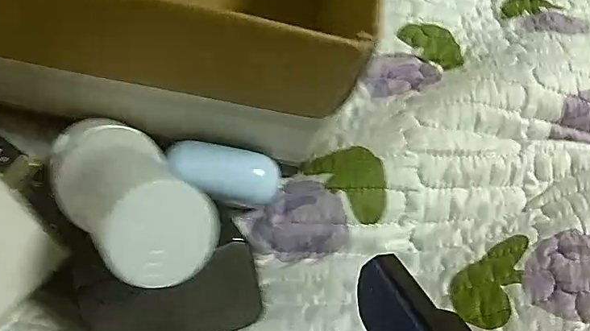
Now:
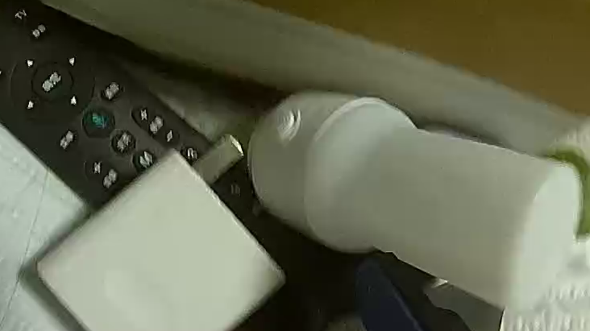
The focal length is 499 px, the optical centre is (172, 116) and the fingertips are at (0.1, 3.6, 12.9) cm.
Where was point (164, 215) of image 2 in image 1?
out of view
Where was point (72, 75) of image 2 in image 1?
out of view
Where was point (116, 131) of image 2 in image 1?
out of view
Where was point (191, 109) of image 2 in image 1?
[25, 137]
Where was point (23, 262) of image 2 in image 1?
out of view
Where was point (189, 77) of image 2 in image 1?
[24, 115]
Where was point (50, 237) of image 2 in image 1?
out of view
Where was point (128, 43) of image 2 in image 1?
out of view
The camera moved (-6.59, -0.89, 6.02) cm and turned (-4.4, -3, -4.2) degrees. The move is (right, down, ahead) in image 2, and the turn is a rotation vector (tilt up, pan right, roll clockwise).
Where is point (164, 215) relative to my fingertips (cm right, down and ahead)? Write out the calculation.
Same point in image 1: out of view, so can't triangulate
Depth ≈ 12.8 cm
Right of the camera = (x - centre x) * depth / focal length = (164 - 172) * 12.8 / 499 = -0.2 cm
Down from the camera = (y - centre y) * depth / focal length = (215 - 116) * 12.8 / 499 = 2.5 cm
Offset = (right, down, depth) - fingertips = (-0.2, 2.5, 12.8) - (0.1, 3.6, 12.9) = (-0.3, -1.1, -0.1) cm
Would closing now pinch that exact spot? maybe
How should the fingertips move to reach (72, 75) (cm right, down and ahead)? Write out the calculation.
Same point in image 1: out of view, so can't triangulate
Depth ≈ 16.4 cm
Right of the camera = (x - centre x) * depth / focal length = (72 - 172) * 16.4 / 499 = -3.3 cm
Down from the camera = (y - centre y) * depth / focal length = (75 - 116) * 16.4 / 499 = -1.3 cm
Offset = (right, down, depth) - fingertips = (-3.3, -1.3, 16.4) - (0.1, 3.6, 12.9) = (-3.4, -4.9, 3.5) cm
Would closing now pinch that exact spot? no
